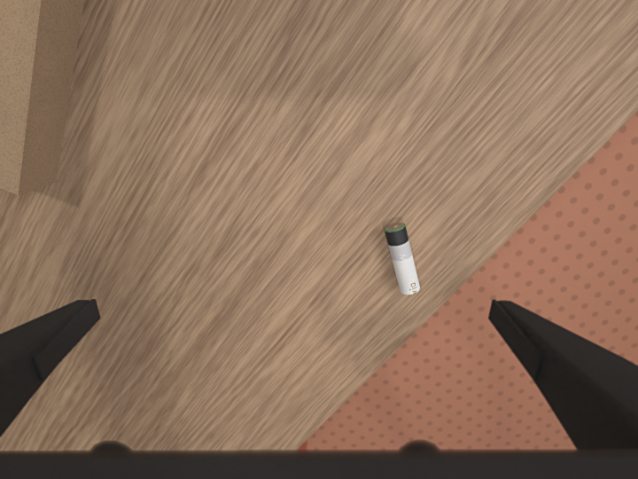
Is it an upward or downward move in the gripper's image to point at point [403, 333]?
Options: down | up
down
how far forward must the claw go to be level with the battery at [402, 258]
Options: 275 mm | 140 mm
140 mm
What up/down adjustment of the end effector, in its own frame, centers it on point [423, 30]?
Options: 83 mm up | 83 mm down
83 mm up
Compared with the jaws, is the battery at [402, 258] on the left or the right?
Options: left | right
right
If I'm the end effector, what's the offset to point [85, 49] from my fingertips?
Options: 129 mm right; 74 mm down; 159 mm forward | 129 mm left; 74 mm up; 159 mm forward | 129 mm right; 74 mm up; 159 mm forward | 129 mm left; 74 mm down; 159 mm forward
129 mm left; 74 mm up; 159 mm forward
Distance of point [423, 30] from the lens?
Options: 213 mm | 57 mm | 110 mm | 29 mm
213 mm
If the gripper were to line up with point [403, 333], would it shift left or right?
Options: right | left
right
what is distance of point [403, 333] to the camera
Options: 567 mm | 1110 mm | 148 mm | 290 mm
290 mm
